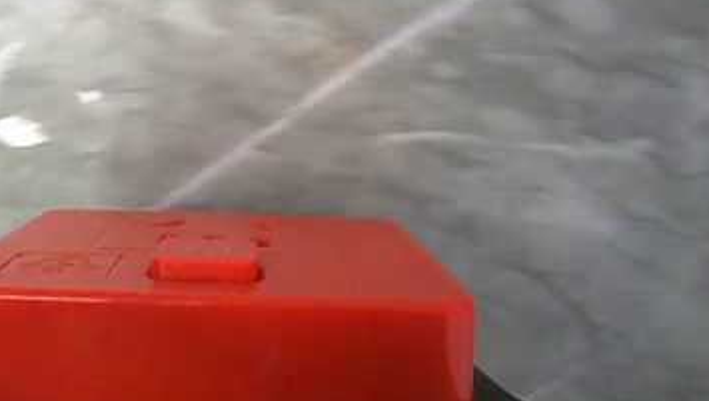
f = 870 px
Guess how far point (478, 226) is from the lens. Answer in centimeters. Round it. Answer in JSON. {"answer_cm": 16}
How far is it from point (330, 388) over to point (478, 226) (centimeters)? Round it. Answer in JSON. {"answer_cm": 8}
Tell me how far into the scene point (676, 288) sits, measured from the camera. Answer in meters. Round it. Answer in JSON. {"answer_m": 0.17}
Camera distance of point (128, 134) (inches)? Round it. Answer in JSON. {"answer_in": 6}
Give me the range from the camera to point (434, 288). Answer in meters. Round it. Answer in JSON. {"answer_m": 0.10}
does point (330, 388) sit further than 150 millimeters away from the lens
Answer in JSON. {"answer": false}
